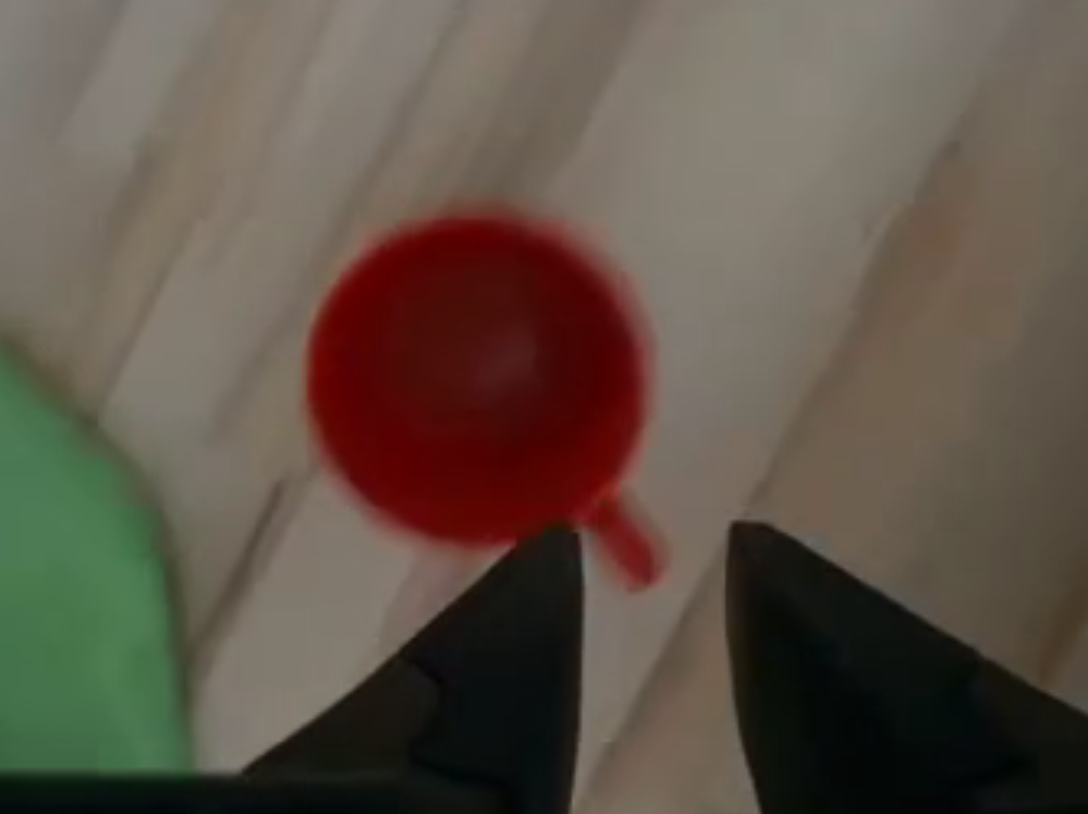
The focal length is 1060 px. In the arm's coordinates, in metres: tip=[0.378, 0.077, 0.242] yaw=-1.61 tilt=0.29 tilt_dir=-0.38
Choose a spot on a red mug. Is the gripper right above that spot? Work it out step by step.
Red mug: at (478, 354)
Going straight down, the gripper lands at: (537, 398)
Error right in the image ~ -0.019 m
Error up in the image ~ 0.015 m
Image right, in the arm's axes = (cos(yaw), sin(yaw)) = (cos(-1.61), sin(-1.61)) = (-0.039, -0.999)
Image up, in the arm's axes = (-sin(yaw), cos(yaw)) = (0.999, -0.039)
Move = error right * image right + error up * image up = -0.019 * (-0.039, -0.999) + 0.015 * (0.999, -0.039) = (0.016, 0.018) m
Target = tip + move = (0.378, 0.077) + (0.016, 0.018) = (0.394, 0.095) m
Length of the move = sqrt(0.016**2 + 0.018**2) = 0.024 m
Lined up (within 0.02 m)? 0.024 >= 0.02, so no
